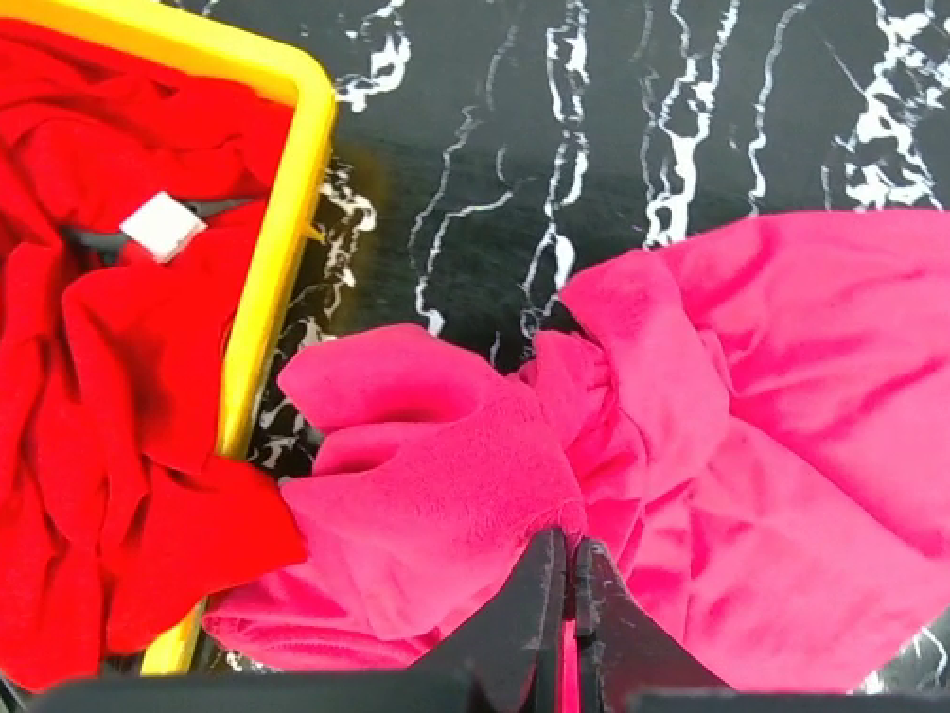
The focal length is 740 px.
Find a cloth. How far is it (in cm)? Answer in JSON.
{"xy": [112, 513], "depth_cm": 29.1}
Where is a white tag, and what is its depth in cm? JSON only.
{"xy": [161, 226], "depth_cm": 31.4}
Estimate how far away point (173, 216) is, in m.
0.314
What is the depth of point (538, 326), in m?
0.367
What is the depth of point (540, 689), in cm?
7.5
